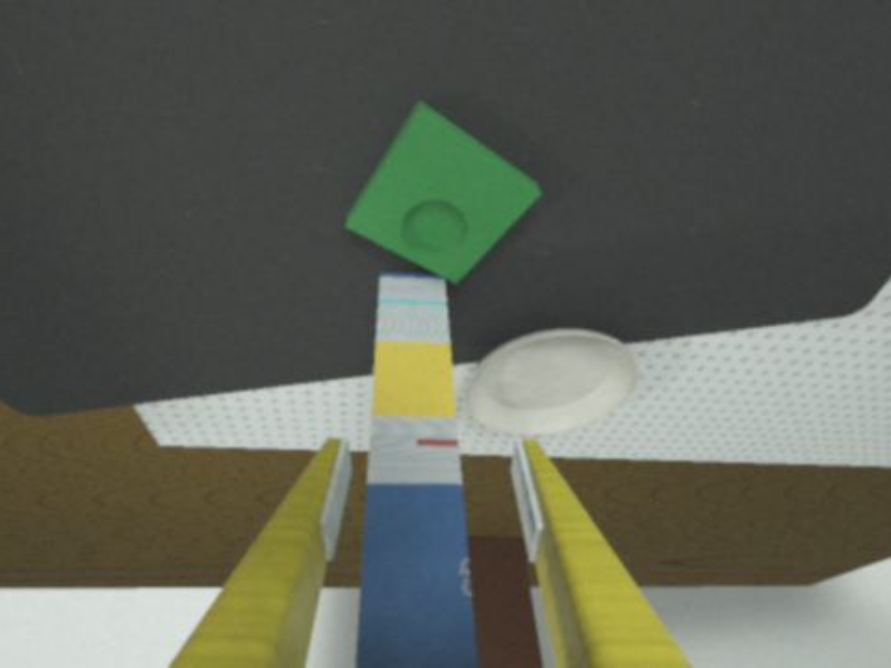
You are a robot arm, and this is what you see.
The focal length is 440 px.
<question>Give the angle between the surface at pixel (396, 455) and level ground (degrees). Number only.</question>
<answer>90</answer>
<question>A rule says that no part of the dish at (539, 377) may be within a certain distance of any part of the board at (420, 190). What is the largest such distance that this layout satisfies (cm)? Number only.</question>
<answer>5.7</answer>
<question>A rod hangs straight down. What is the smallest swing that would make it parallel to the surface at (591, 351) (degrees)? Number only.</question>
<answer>89</answer>
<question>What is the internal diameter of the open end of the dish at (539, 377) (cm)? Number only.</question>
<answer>11.8</answer>
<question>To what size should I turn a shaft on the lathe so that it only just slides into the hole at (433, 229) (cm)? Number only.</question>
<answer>3.3</answer>
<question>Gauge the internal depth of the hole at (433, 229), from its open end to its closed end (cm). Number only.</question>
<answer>0.4</answer>
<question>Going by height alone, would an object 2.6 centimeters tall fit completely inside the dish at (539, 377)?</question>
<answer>No.</answer>
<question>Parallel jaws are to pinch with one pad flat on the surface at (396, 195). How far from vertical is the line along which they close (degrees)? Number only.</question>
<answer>0</answer>
